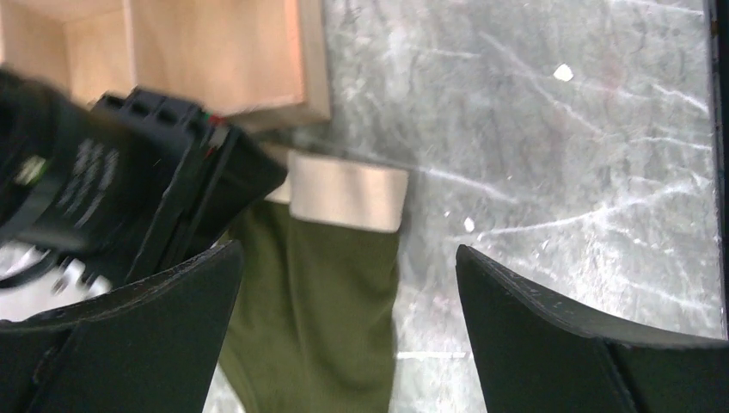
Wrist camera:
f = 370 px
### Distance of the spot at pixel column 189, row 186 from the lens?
15.8cm

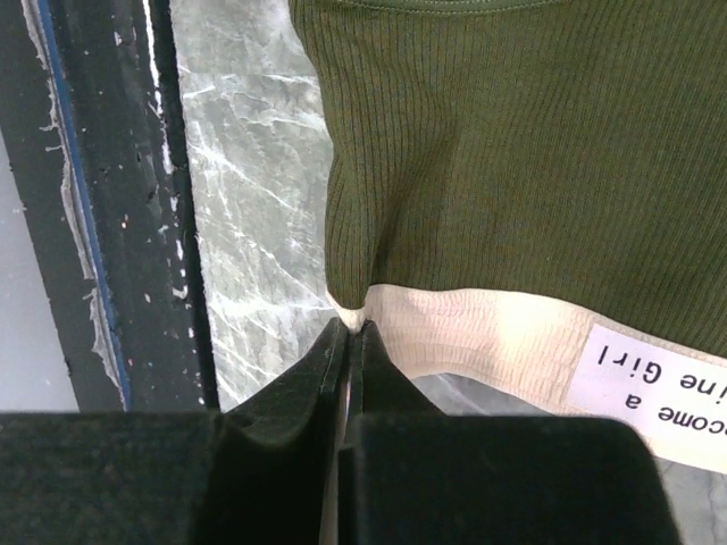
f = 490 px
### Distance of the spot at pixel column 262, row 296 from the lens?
21.0cm

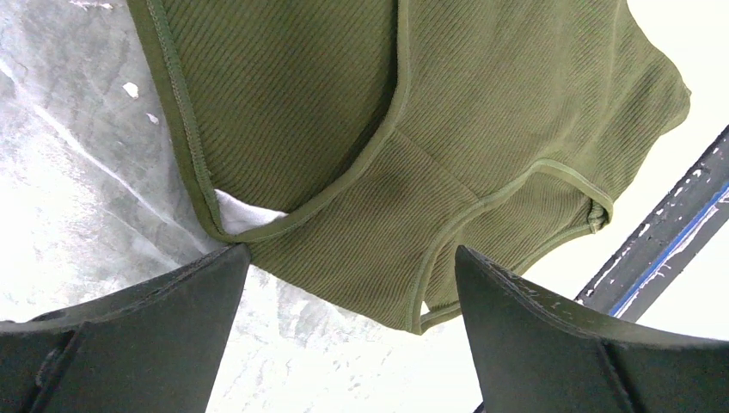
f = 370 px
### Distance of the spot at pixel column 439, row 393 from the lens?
27.3cm

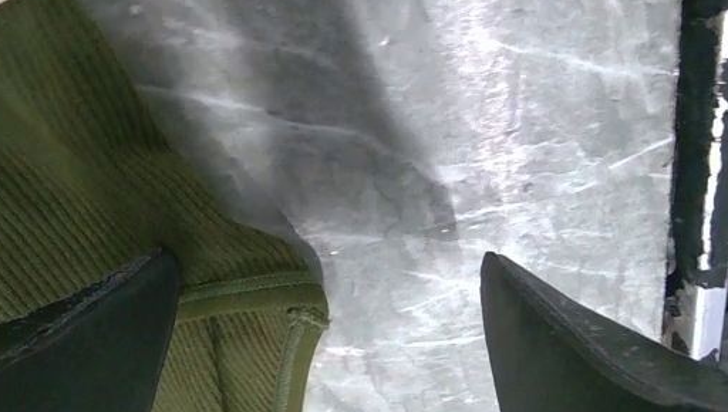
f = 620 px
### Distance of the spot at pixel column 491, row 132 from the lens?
15.2cm

